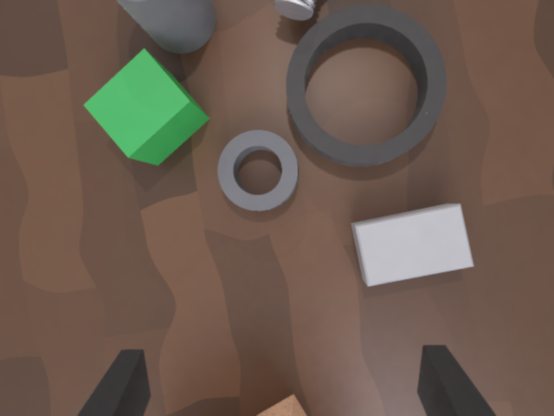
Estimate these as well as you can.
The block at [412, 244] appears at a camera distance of 25.1 cm.
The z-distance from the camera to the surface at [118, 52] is 29.6 cm.
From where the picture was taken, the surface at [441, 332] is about 27.8 cm away.
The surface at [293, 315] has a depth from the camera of 28.6 cm.
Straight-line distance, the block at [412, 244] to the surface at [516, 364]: 11.3 cm.
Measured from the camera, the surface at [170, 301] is 29.3 cm away.
